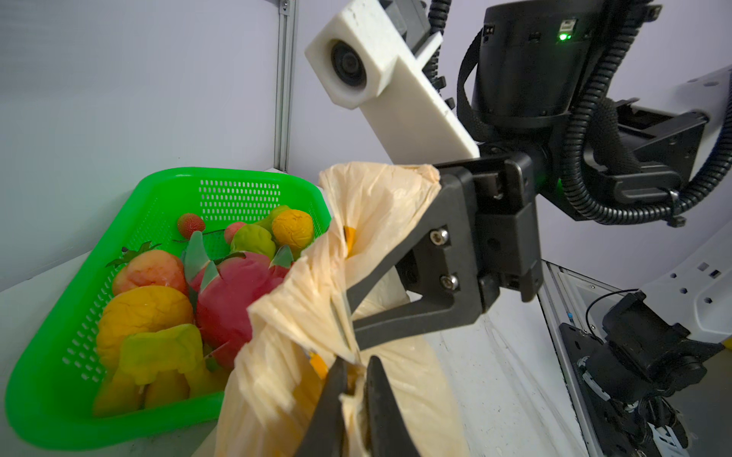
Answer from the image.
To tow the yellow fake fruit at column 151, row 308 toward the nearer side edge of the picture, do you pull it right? No.
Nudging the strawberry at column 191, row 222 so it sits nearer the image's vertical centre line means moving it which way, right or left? Right.
